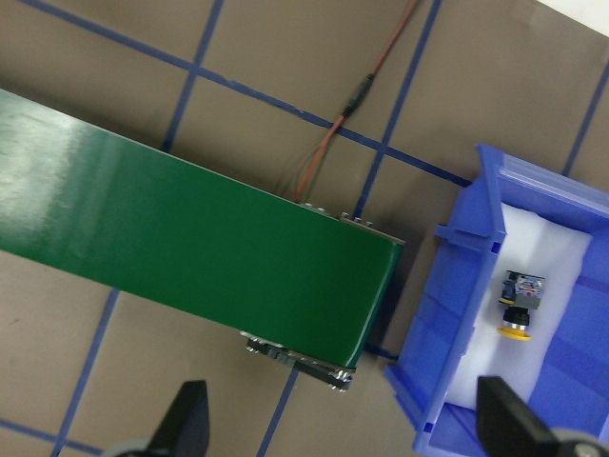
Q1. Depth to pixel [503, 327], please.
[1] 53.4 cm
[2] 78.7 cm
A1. [1] 53.4 cm

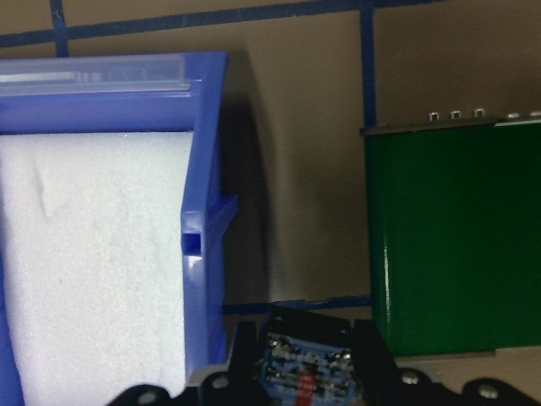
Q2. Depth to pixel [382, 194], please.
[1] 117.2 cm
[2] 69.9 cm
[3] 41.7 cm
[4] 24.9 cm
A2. [4] 24.9 cm

